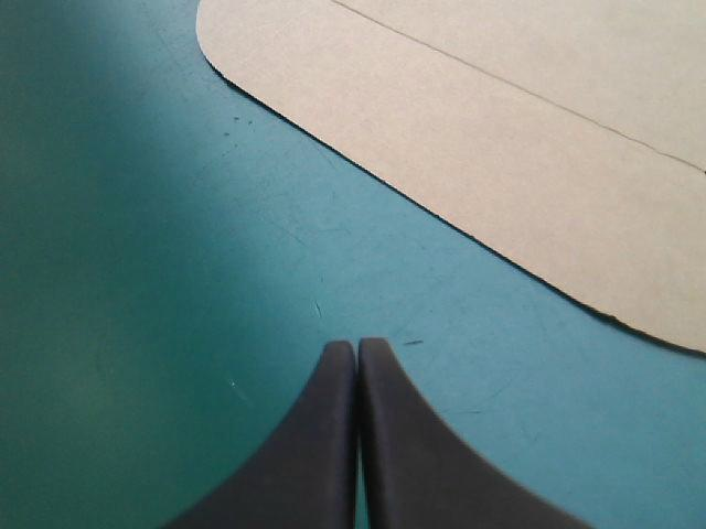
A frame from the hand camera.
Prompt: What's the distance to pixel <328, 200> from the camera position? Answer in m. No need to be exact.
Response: 0.32 m

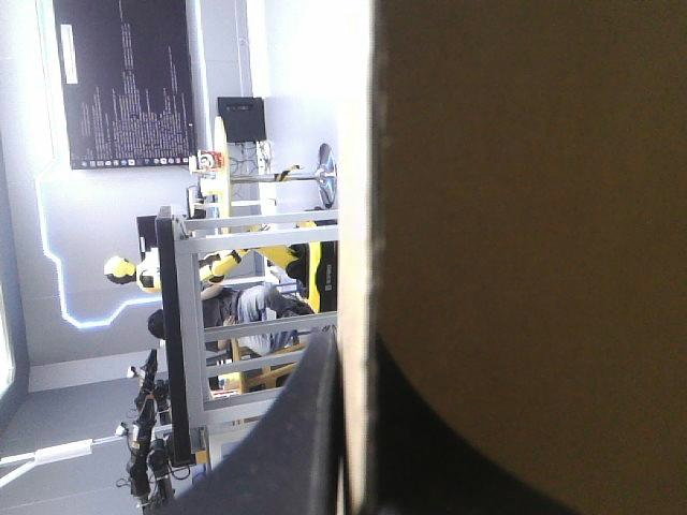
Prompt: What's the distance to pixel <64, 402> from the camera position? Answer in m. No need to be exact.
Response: 5.06 m

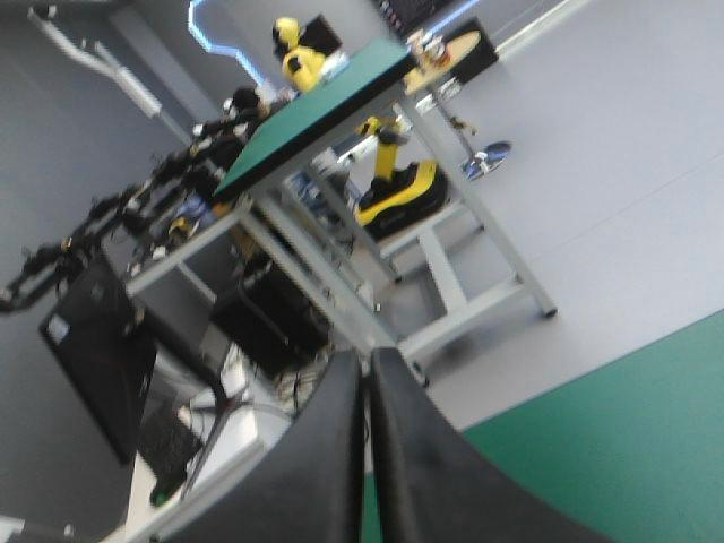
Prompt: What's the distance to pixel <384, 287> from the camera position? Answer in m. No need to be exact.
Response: 2.41 m

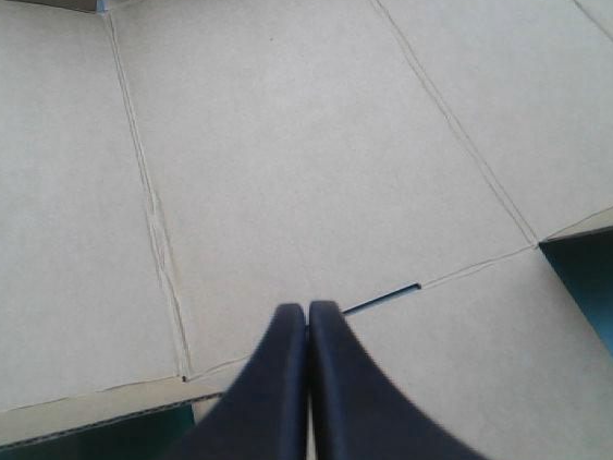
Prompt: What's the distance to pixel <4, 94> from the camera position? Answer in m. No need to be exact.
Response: 0.37 m

